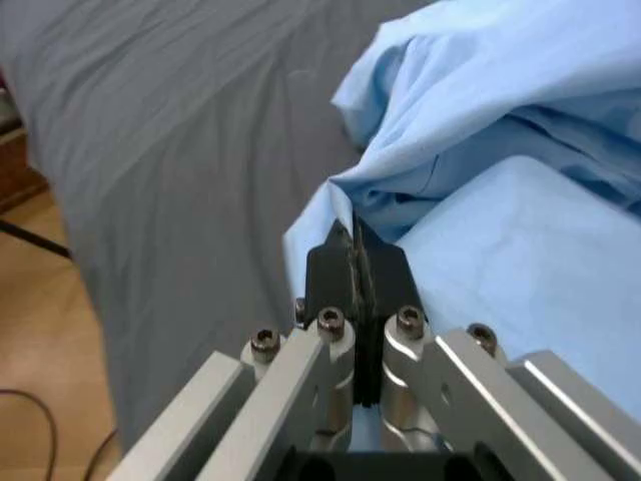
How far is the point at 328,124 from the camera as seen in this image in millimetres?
329

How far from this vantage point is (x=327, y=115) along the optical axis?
336 mm

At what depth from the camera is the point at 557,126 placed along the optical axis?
0.16 meters

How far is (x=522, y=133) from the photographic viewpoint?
0.540 feet

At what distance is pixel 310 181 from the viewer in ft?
0.98

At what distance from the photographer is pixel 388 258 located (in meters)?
0.12

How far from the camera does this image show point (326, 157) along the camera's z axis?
309mm

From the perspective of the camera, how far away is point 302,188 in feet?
0.98

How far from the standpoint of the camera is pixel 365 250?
124mm
